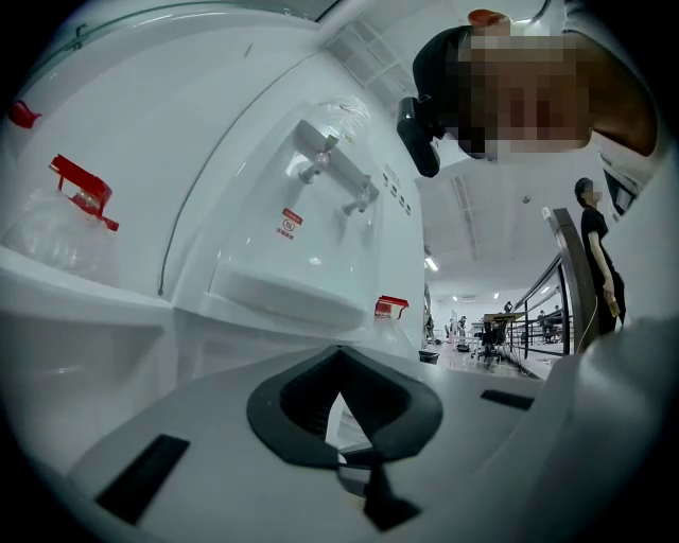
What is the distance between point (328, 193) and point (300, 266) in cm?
16.0

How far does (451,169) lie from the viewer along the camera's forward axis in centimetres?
139.8

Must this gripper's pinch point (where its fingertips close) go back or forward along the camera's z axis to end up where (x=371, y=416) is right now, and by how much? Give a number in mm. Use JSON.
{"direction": "back", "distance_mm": 40}

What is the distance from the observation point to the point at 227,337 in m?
0.16

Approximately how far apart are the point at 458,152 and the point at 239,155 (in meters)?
2.13

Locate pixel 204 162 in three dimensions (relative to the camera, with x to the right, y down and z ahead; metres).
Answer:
(-0.359, -0.290, 0.307)

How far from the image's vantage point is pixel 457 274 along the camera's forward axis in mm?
5562

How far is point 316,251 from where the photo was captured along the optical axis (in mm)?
256

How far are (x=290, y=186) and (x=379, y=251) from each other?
0.707 ft

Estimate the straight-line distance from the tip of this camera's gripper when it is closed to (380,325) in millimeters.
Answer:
415

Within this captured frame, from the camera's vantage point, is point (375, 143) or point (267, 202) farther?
point (375, 143)

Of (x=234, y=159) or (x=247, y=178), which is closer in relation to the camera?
(x=247, y=178)

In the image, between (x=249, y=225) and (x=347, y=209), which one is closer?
(x=249, y=225)

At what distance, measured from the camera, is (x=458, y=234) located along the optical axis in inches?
157.03

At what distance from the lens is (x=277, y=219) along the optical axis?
21.4 centimetres

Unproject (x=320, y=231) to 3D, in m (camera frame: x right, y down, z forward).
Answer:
(-0.029, -0.066, 0.268)

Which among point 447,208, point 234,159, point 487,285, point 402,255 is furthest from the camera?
point 487,285

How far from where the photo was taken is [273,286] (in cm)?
14.5

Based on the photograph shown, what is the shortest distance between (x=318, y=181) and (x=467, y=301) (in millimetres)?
7052

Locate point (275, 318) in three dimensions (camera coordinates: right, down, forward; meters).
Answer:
(-0.068, 0.053, 0.165)

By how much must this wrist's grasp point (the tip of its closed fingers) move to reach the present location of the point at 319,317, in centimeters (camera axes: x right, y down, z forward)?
(-3.0, 0.5, 8.2)

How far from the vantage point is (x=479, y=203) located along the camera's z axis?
2.82 metres

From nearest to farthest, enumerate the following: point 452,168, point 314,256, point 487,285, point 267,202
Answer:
point 267,202 → point 314,256 → point 452,168 → point 487,285

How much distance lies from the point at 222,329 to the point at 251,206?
15.5 cm

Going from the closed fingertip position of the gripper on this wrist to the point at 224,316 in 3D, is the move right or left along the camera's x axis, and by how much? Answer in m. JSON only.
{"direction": "left", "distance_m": 0.115}

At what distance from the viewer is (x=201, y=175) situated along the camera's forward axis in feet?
1.00

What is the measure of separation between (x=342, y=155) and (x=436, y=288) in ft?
22.93
